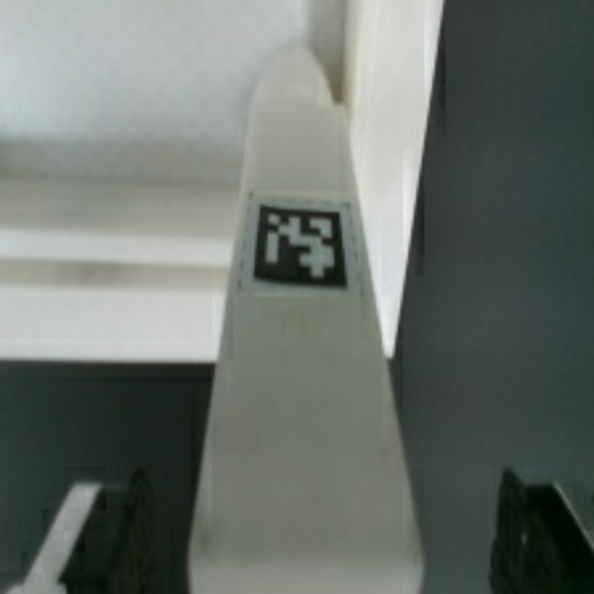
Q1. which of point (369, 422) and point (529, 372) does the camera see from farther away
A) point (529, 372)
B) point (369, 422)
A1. A)

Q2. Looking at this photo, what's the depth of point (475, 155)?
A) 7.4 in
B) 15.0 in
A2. A)

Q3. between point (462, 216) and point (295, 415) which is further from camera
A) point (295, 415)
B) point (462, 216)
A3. B)

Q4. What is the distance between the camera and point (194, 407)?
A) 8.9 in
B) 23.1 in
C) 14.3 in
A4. A)

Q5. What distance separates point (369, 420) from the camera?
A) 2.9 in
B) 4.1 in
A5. A)

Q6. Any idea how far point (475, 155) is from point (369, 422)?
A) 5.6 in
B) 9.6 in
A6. A)

